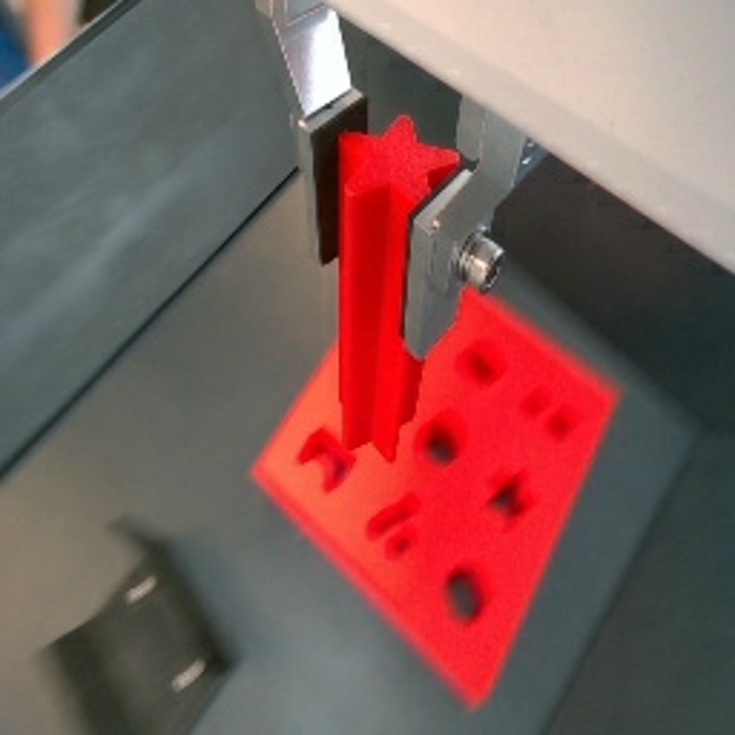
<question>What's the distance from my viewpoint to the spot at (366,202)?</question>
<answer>I'd say 4.8 inches.</answer>
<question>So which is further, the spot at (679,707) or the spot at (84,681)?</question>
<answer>Probably the spot at (84,681).</answer>
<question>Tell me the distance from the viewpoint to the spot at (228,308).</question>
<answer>Around 20.3 inches.</answer>
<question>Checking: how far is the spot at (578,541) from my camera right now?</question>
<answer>About 15.8 inches.</answer>
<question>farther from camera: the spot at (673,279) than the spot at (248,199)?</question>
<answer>no</answer>
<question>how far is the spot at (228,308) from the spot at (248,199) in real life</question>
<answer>approx 4.4 inches</answer>
